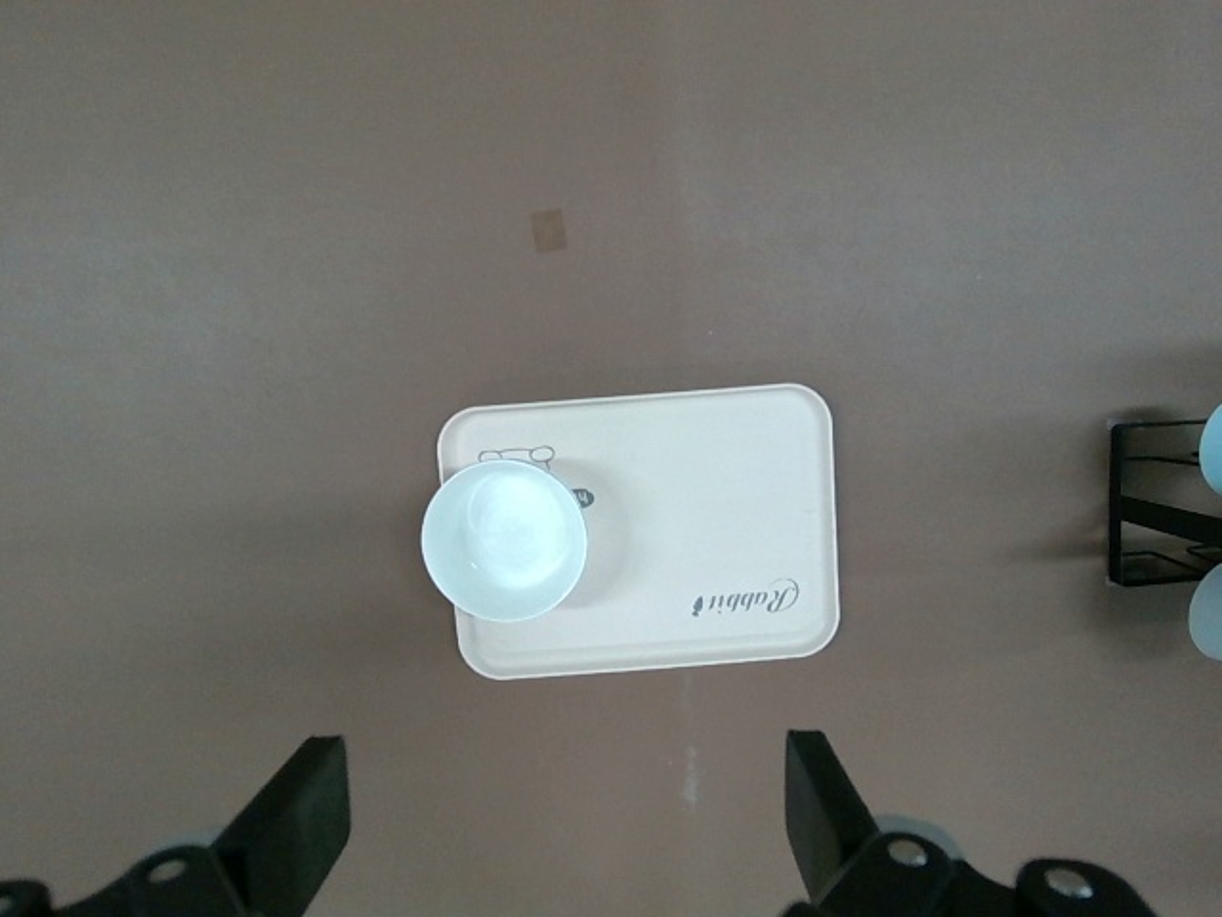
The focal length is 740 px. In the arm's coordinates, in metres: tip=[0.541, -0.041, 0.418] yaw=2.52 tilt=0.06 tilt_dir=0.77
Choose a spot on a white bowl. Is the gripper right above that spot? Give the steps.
White bowl: pixel (503, 539)
Where the gripper would land: (610, 467)
Error right in the picture: about -0.083 m
Error up in the picture: about -0.052 m
Picture right, in the arm's axes = (cos(yaw), sin(yaw)) = (cos(2.52), sin(2.52)) = (-0.813, 0.582)
Picture up, in the arm's axes = (-sin(yaw), cos(yaw)) = (-0.582, -0.813)
Move = error right * picture right + error up * picture up = -0.083 * (-0.813, 0.582) + (-0.052) * (-0.582, -0.813) = (0.098, -0.006) m
Goal = tip + move = (0.541, -0.041) + (0.098, -0.006) = (0.639, -0.047) m
Length of the move = sqrt(0.098^2 + (-0.006)^2) = 0.098 m
Lined up (within 0.02 m)? 0.098 >= 0.02, so no
